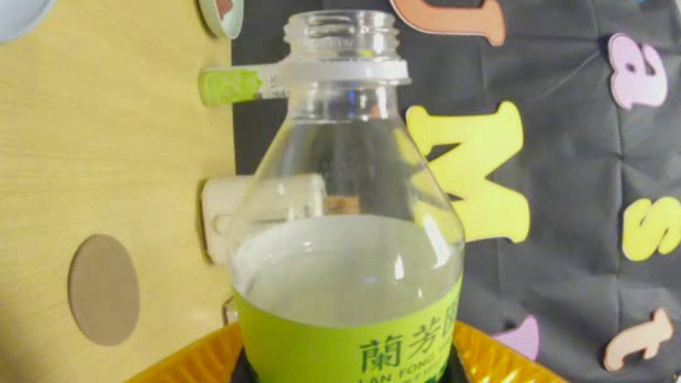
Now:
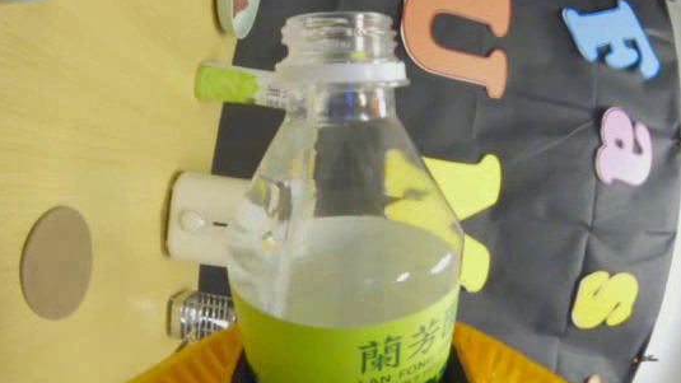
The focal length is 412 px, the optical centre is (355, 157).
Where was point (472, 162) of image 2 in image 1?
[490, 112]
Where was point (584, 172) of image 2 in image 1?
[603, 101]
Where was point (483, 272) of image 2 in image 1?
[524, 221]
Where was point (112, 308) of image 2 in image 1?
[172, 323]
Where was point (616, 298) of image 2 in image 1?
[663, 224]
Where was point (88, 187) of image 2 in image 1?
[117, 212]
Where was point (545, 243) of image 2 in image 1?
[580, 180]
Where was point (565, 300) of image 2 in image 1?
[613, 235]
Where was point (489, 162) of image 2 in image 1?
[506, 109]
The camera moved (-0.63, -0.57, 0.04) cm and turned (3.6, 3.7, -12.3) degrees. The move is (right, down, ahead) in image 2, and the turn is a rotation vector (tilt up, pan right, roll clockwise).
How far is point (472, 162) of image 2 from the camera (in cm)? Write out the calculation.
In image 1: (490, 112)
Lens distortion: too large to triangulate
Depth ≈ 89.4 cm
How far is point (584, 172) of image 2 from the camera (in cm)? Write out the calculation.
In image 1: (603, 101)
Lens distortion: too large to triangulate
Depth ≈ 93.9 cm
